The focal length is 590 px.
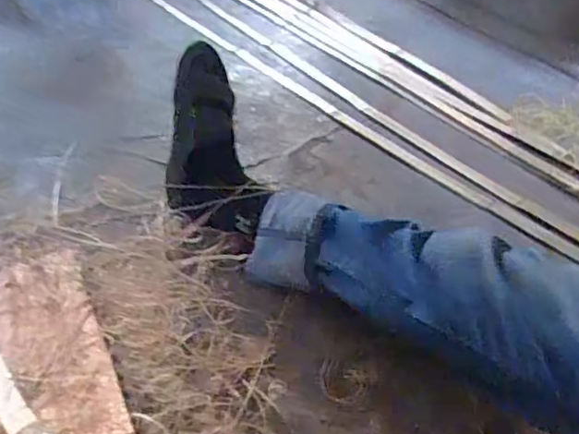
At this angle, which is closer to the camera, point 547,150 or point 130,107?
point 547,150

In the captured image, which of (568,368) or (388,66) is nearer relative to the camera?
(568,368)

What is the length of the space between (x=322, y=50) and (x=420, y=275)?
0.91 meters

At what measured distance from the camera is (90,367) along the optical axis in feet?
2.03

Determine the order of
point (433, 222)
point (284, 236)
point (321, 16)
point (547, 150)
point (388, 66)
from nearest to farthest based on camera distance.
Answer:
point (284, 236)
point (433, 222)
point (547, 150)
point (388, 66)
point (321, 16)

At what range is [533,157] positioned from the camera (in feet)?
3.13

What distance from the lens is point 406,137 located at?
104.4cm

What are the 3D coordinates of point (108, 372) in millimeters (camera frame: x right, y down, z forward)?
(-171, 150, 611)

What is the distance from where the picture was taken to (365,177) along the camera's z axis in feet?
3.14

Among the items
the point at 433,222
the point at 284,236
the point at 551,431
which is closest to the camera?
the point at 551,431

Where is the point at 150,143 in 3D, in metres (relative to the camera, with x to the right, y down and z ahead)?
(-0.244, -0.132, 1.113)

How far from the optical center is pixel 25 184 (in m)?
1.00

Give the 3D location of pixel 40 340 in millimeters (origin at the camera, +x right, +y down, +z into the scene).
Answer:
(-252, 126, 663)

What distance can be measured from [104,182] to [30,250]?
17.8 cm

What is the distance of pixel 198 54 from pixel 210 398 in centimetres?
49.7

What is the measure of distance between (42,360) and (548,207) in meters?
0.68

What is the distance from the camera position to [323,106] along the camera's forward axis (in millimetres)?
1177

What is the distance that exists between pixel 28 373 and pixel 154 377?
11.5 cm

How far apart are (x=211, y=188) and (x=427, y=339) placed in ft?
1.30

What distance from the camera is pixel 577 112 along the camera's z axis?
1.04m

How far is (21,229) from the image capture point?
0.89 m

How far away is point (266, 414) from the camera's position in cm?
61.0

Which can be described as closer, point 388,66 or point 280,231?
point 280,231
